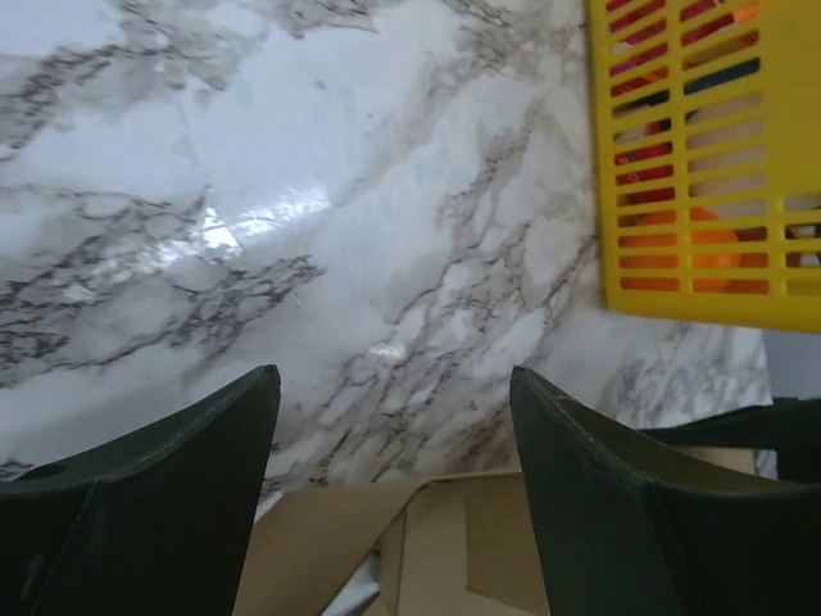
Query: Must the end effector translate rightward to align with the cardboard at (454, 542)?
Result: Yes.
